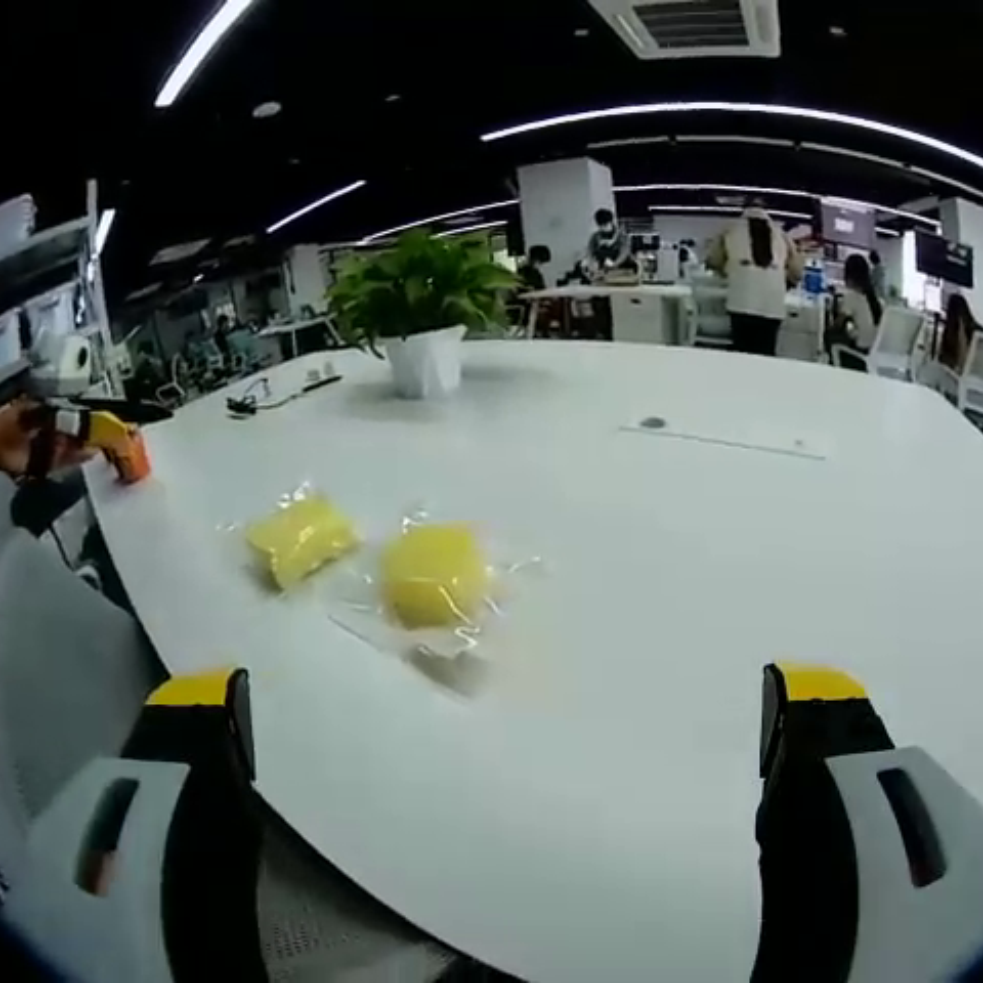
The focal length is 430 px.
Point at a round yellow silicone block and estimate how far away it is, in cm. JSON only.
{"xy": [433, 568], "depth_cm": 29.7}
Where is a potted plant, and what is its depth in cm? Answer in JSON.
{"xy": [396, 291], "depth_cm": 70.1}
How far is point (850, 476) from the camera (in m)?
0.399
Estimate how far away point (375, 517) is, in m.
0.443
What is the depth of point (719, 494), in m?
0.407
